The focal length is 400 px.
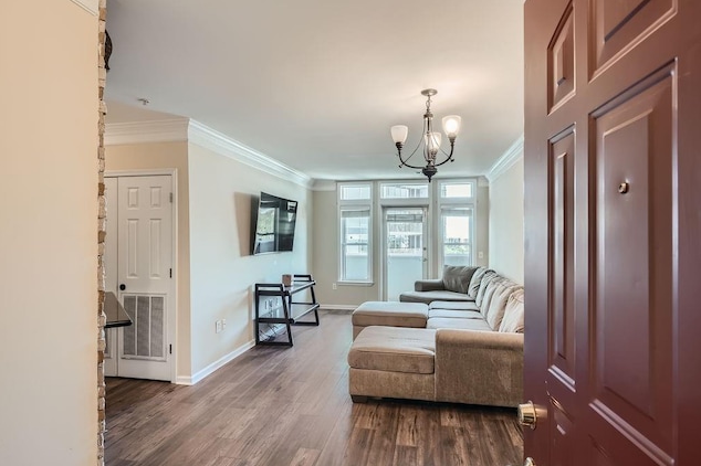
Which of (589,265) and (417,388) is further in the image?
(417,388)

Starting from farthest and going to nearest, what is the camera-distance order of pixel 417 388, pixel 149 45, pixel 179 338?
pixel 179 338 → pixel 417 388 → pixel 149 45

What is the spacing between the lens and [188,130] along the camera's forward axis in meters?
3.61

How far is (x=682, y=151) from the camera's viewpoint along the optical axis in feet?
1.61

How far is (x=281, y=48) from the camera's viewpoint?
220 centimetres

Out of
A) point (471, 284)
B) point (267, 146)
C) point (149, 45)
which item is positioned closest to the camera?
point (149, 45)

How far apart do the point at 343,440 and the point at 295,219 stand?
13.1 feet

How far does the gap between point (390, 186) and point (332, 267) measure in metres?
1.89

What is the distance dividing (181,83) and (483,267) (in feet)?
16.6

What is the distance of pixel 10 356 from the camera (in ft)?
4.02

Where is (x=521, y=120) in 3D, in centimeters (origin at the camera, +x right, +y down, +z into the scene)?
(155, -102, 359)

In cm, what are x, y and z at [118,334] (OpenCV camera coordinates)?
(-225, 98, 384)

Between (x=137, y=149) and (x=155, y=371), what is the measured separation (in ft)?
6.97

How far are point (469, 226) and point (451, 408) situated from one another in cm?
427

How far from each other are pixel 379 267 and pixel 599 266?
6.63 meters

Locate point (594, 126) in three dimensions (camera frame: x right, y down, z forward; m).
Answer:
(0.44, -0.19, 0.71)

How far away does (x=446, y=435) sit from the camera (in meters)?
2.73

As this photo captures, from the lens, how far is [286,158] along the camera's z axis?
535 cm

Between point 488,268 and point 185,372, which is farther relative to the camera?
point 488,268

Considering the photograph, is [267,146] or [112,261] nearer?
[112,261]

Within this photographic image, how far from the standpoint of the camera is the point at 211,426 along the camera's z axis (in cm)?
287

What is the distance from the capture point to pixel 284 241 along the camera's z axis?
5841 millimetres

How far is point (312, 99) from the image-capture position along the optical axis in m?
3.02
